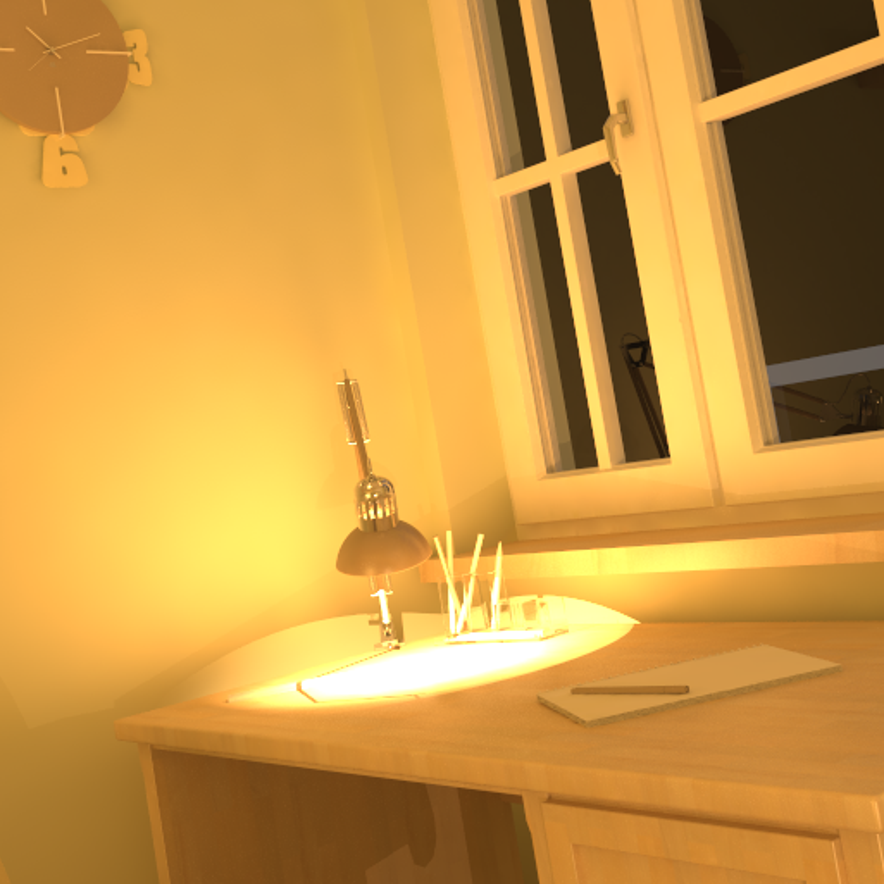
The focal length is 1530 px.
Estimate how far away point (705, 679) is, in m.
1.76
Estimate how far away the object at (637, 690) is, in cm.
173.3
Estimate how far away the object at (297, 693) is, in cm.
227.7
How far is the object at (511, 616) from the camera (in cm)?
243.4
